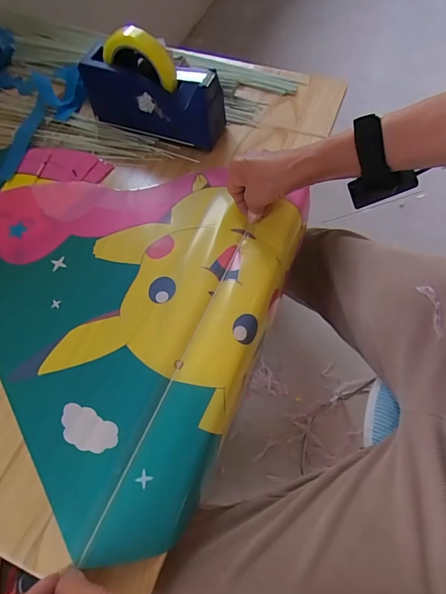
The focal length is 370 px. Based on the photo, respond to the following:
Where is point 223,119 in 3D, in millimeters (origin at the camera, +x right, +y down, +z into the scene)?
(0, -278, 572)

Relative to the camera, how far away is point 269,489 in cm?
80.1

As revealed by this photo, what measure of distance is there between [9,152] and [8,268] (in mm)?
217

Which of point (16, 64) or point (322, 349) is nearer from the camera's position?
point (16, 64)

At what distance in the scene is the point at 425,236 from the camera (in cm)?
112.3

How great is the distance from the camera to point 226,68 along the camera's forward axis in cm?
65.0

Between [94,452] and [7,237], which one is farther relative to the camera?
[7,237]

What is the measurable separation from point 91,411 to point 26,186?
1.146 feet

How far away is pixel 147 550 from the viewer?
1.097ft

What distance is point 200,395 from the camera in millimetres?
394

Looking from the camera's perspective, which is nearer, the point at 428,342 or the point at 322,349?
the point at 428,342

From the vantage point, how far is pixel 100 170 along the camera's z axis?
553mm

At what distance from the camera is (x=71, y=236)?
50.4 cm

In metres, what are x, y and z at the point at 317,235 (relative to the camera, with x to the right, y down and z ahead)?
(0.162, -0.105, 0.628)

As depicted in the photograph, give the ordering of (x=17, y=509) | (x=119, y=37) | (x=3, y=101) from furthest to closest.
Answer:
(x=3, y=101), (x=119, y=37), (x=17, y=509)

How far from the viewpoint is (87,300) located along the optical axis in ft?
1.516

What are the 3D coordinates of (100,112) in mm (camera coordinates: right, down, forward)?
(-193, -289, 575)

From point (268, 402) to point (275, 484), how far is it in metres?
0.175

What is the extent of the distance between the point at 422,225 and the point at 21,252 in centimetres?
108.2

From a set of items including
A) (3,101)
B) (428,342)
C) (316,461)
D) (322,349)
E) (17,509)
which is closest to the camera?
(17,509)

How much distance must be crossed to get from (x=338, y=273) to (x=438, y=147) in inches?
9.63

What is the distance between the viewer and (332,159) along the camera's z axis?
1.257 feet

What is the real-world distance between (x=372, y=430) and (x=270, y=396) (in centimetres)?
44.5
